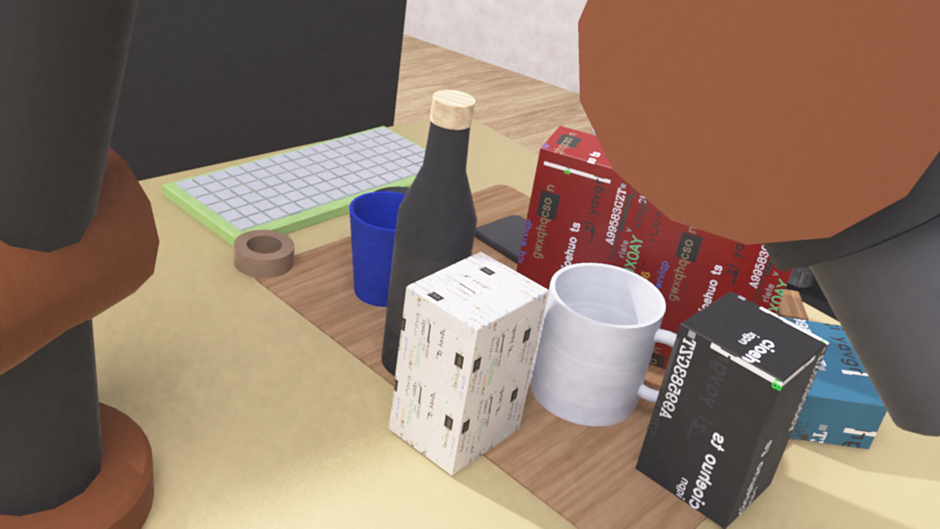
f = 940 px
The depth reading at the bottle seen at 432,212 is 68.1 centimetres.
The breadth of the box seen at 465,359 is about 10.0 centimetres.
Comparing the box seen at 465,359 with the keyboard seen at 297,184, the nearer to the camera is the box.
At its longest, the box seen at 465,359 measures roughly 15.4 centimetres.
